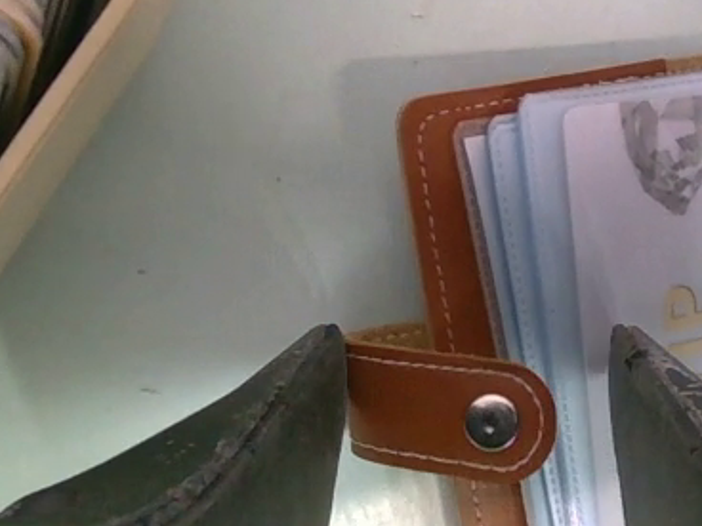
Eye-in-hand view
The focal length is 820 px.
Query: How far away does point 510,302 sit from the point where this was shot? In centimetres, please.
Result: Point 510,302 sits about 15.2 cm away.
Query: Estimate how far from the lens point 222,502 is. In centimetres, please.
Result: Depth: 8.0 cm.
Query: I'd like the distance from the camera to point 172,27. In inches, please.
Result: 5.8 in from the camera.
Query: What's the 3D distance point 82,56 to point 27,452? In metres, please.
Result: About 0.080 m.
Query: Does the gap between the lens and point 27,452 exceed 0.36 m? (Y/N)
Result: N
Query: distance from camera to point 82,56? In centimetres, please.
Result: Depth: 10.1 cm.
